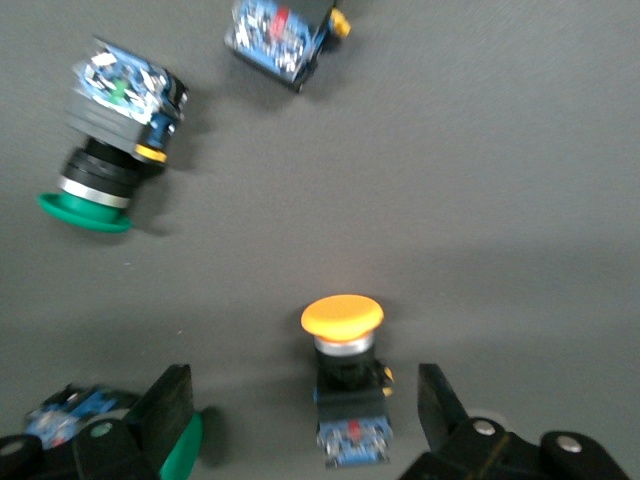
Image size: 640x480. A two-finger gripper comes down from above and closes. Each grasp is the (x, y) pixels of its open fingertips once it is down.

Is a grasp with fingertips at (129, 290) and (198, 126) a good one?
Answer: No

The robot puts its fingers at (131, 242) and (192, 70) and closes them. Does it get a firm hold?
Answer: Yes

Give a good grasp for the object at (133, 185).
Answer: [[122, 238], [177, 62]]

